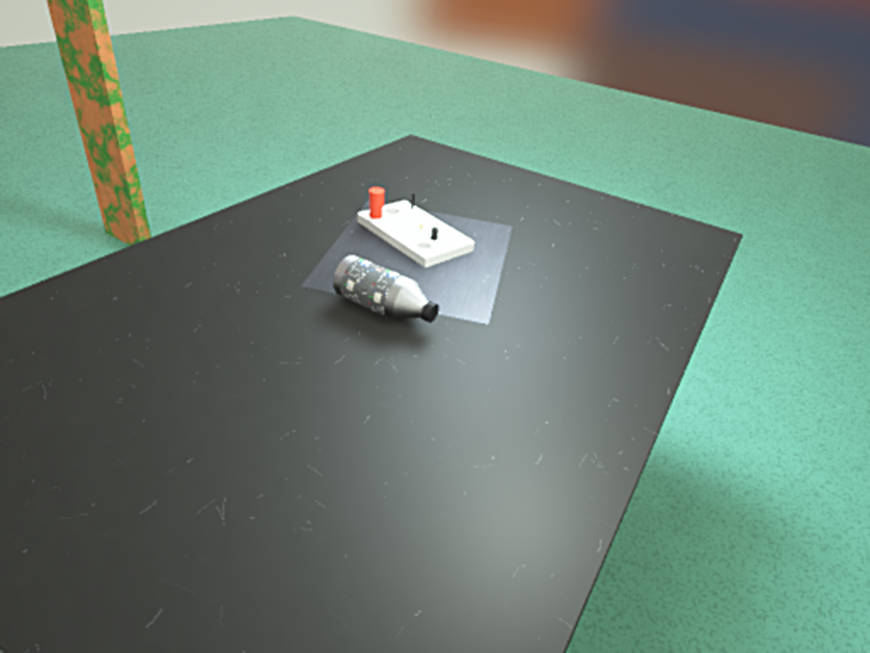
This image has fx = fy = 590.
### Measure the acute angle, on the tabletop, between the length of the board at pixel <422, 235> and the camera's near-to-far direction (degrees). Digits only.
45

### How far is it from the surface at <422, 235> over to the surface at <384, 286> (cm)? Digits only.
26

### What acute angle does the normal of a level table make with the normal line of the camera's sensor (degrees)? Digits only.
54

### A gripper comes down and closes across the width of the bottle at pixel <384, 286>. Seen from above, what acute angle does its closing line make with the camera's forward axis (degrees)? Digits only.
32

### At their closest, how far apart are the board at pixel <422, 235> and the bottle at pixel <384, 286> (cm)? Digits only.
12

